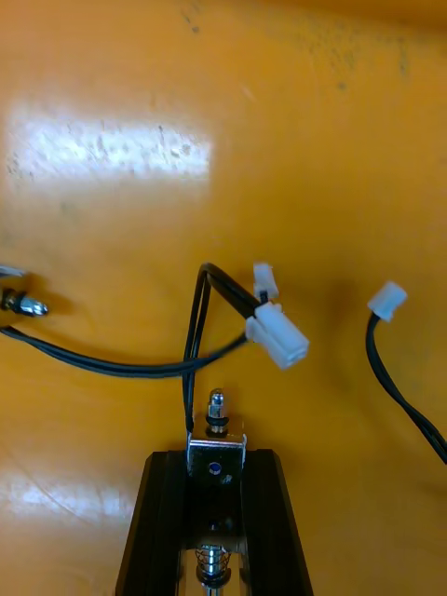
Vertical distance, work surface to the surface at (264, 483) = 0.016 meters
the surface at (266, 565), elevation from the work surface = 0.037 meters
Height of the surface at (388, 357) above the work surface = 0.000 meters
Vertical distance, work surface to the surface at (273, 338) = 0.019 meters
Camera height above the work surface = 0.097 meters
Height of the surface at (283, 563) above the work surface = 0.037 meters
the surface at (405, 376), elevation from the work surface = 0.000 meters
